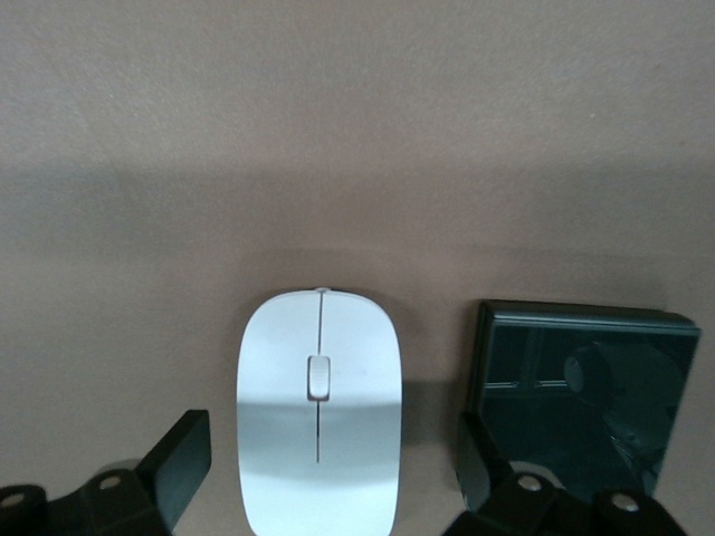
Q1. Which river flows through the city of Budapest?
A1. The Danube.

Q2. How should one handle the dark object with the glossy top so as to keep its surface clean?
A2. Hold it by its edges.

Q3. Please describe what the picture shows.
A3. The picture shows a white computer mouse beside a dark, glossy-topped rectangular object on a plain brownish-grey surface, with black gripper fingers visible at the lower edge.

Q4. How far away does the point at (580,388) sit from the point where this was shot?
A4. 15.2 centimetres

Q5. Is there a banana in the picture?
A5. No, there is not.

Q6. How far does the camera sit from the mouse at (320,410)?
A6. 14.1 centimetres

